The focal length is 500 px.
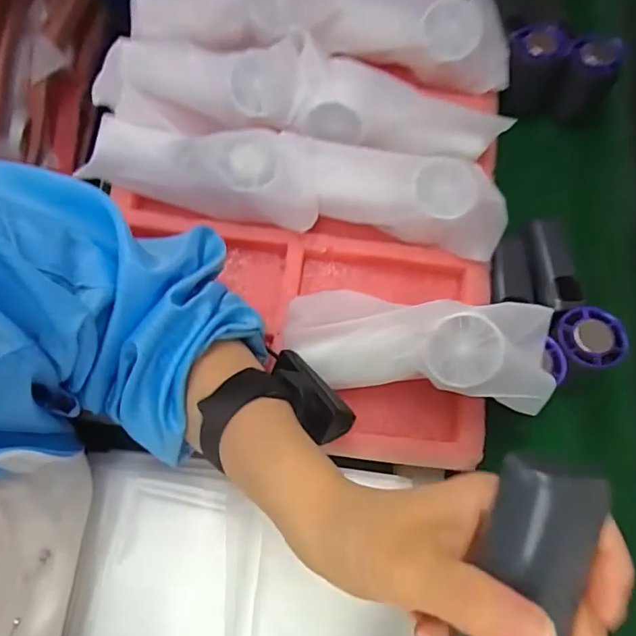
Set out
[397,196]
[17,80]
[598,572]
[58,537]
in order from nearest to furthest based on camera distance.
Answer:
[598,572]
[58,537]
[397,196]
[17,80]

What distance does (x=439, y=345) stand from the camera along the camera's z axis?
0.352 metres

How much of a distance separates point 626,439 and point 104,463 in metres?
0.651

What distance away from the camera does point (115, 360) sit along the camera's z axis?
0.961 feet

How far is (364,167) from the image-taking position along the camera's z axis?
0.414 m

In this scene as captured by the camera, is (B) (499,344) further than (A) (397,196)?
No

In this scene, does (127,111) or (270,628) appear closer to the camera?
(270,628)

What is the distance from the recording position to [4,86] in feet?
2.033

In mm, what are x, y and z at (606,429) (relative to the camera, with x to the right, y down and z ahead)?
(393, 152, 680)

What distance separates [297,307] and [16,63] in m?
0.506

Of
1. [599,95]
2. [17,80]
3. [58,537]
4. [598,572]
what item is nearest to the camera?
[598,572]

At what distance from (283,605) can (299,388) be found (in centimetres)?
15.4

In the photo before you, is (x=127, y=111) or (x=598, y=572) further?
(x=127, y=111)

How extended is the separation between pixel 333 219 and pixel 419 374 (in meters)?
0.152

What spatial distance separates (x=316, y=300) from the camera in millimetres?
385

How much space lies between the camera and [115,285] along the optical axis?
0.936ft

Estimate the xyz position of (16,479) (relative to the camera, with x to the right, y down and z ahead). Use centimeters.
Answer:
(-16.1, 8.6, 25.6)

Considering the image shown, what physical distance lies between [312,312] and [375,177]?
124 millimetres

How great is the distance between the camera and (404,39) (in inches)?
18.23

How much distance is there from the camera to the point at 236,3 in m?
0.455

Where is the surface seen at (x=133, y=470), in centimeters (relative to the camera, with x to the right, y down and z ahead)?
(-14.0, 11.5, 36.6)

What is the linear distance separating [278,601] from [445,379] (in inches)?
7.73

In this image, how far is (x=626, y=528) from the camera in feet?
2.050
